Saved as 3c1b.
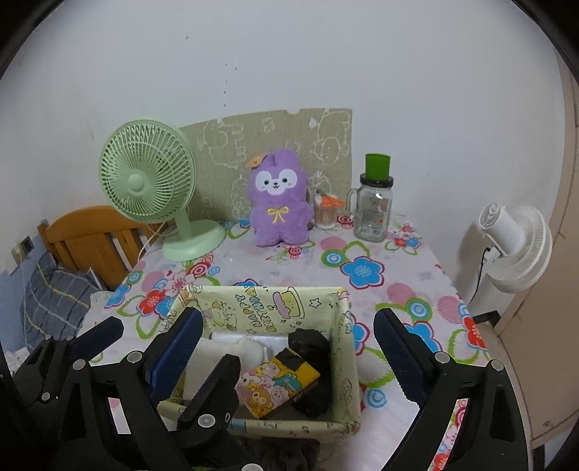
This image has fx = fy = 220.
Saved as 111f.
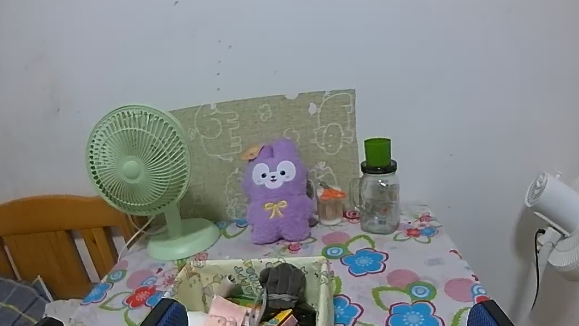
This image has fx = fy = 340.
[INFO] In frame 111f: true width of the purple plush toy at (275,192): 5 inches
